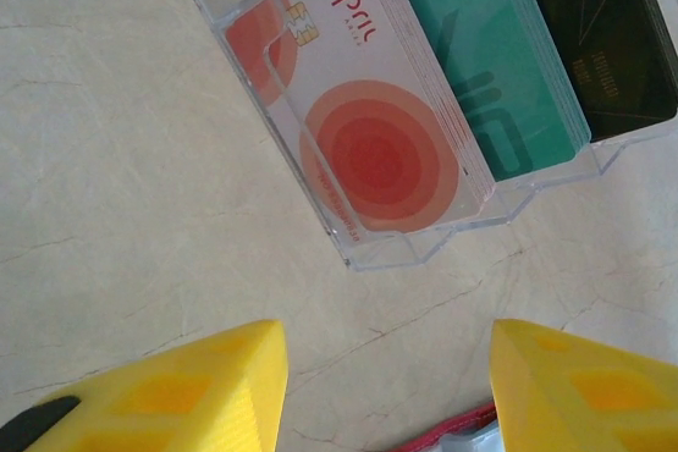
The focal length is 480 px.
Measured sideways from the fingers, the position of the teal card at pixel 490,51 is 3 cm right.
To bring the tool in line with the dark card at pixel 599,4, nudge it right.
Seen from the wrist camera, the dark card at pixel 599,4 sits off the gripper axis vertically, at 5 cm up.
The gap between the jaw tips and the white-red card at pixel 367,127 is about 8 cm.
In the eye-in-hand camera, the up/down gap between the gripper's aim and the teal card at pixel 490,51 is 4 cm up.
